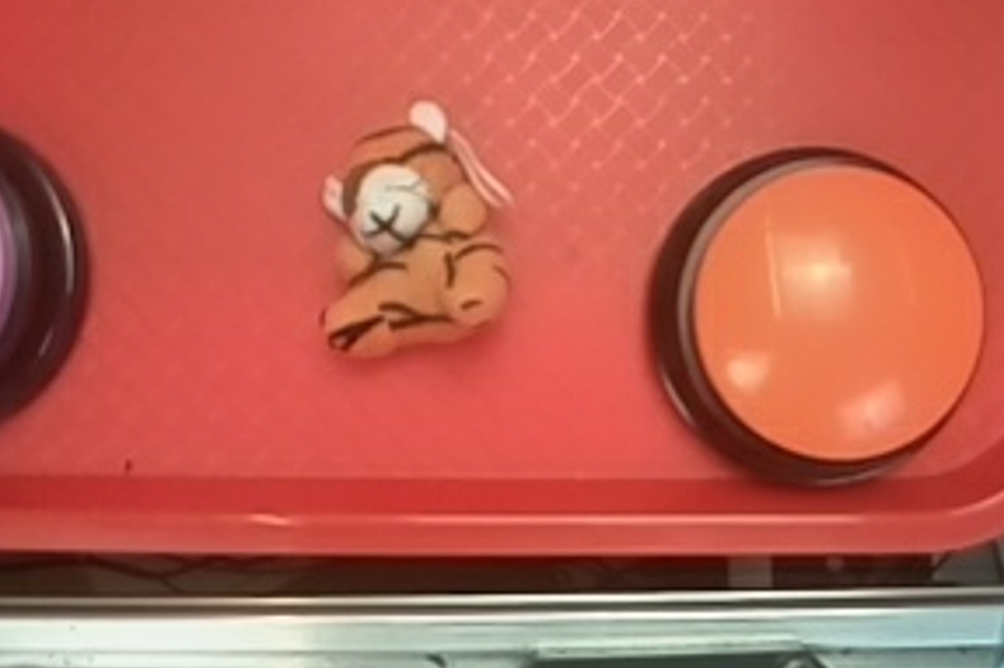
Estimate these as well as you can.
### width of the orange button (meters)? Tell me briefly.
0.07 metres

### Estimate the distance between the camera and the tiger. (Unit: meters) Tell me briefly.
Roughly 0.28 metres.

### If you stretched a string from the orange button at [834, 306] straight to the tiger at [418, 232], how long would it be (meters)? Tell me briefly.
Straight line: 0.10 metres.

